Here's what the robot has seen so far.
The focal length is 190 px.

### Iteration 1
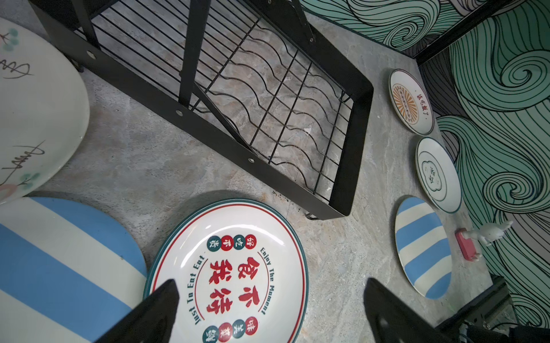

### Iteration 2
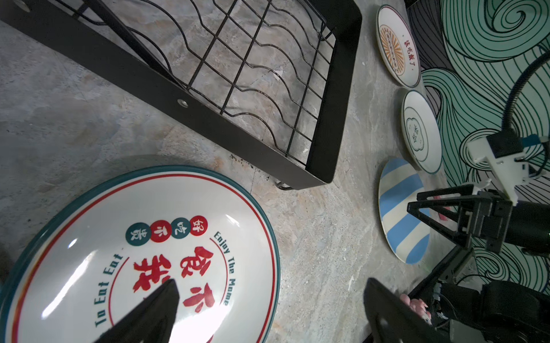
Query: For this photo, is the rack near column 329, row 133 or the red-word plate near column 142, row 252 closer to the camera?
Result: red-word plate
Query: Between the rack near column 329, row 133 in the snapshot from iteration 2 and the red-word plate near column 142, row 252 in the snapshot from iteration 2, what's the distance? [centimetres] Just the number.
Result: 22.5
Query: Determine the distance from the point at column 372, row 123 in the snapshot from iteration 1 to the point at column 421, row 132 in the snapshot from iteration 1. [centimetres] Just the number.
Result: 19.3
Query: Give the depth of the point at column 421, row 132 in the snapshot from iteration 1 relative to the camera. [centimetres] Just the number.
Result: 55.2
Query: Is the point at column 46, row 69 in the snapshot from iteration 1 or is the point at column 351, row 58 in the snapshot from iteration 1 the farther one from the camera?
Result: point at column 351, row 58 in the snapshot from iteration 1
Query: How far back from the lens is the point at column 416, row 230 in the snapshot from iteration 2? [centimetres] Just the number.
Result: 41.5
